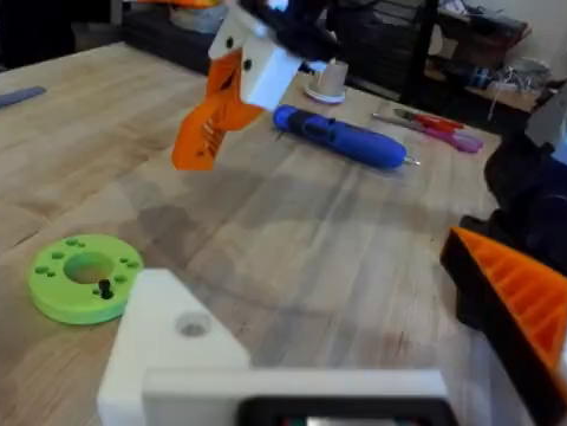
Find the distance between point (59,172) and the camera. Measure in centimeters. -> 46 centimeters, roughly.
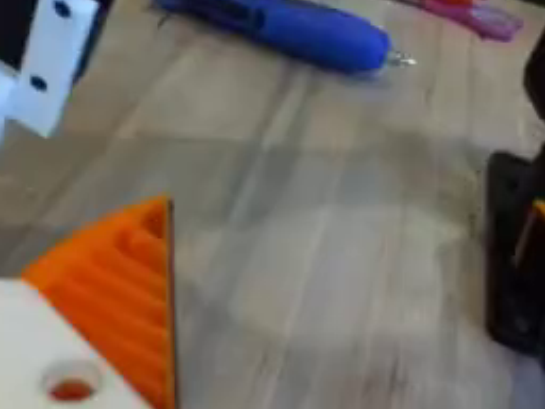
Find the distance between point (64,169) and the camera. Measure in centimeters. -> 45 centimeters, roughly.
